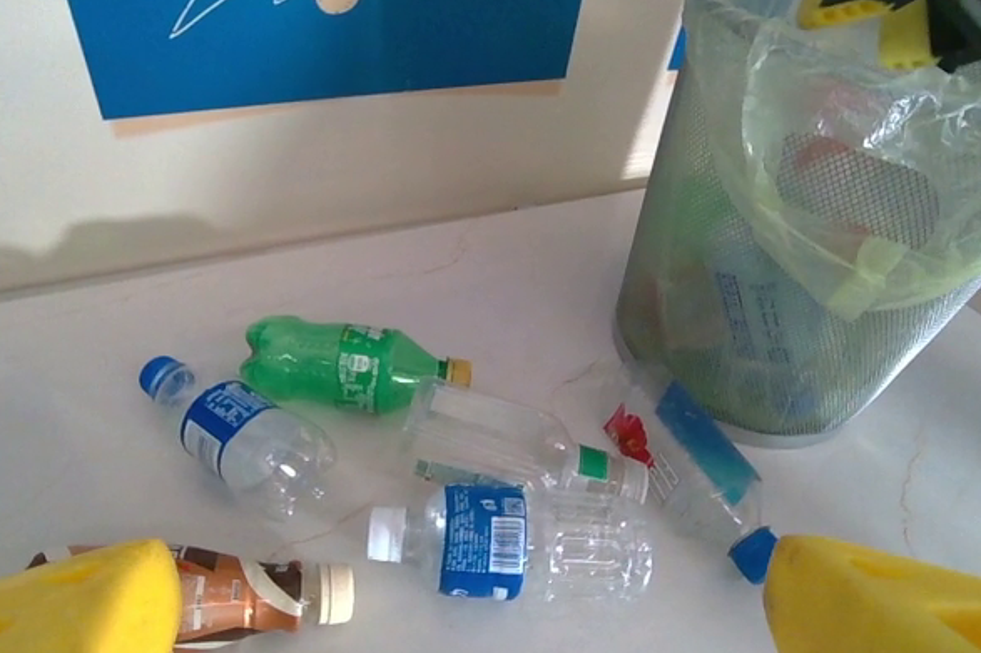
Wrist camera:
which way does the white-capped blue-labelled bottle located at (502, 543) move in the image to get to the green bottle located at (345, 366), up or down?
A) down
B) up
B
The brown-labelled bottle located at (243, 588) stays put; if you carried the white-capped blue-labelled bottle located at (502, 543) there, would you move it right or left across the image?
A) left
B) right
A
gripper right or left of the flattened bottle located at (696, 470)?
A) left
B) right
A
